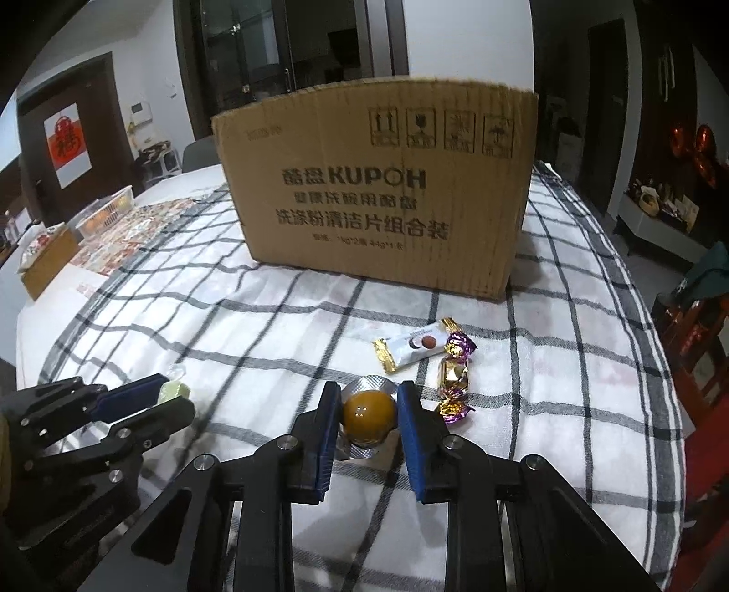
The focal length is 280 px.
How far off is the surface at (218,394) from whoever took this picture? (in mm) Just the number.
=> 164
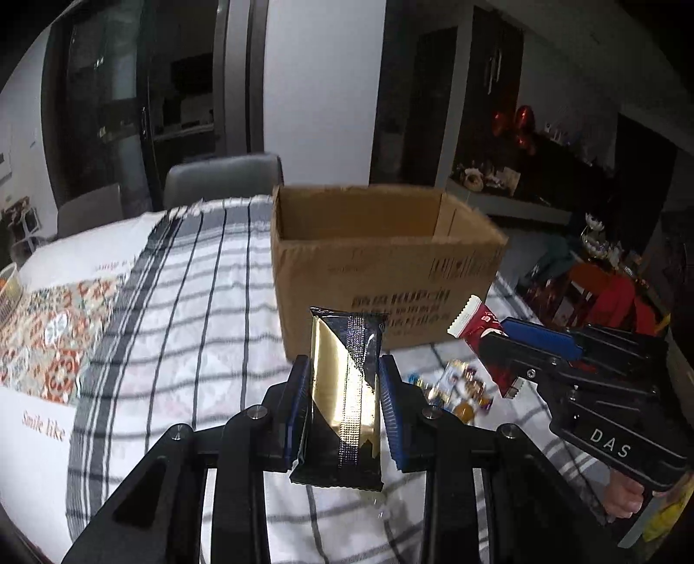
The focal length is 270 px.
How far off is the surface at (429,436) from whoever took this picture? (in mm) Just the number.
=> 69
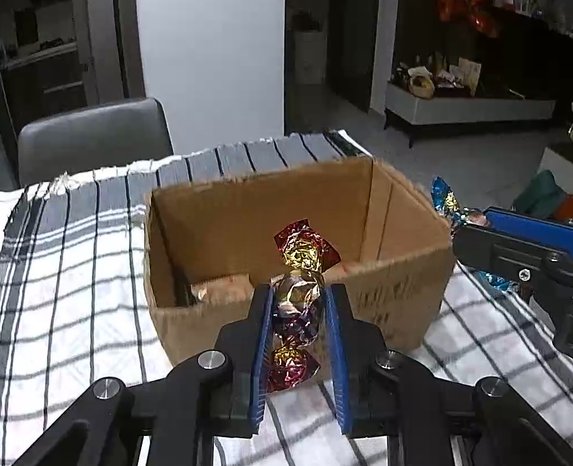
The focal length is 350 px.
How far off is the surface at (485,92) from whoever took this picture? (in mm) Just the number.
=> 2292
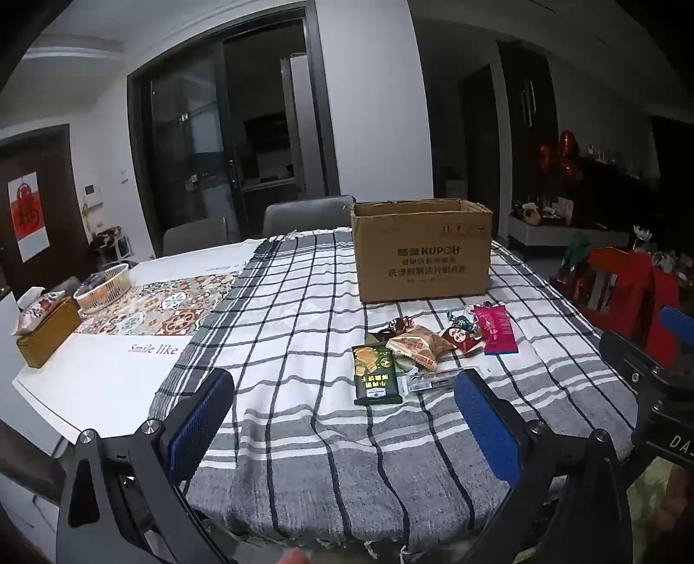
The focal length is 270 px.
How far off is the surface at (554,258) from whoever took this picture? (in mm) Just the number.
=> 2102
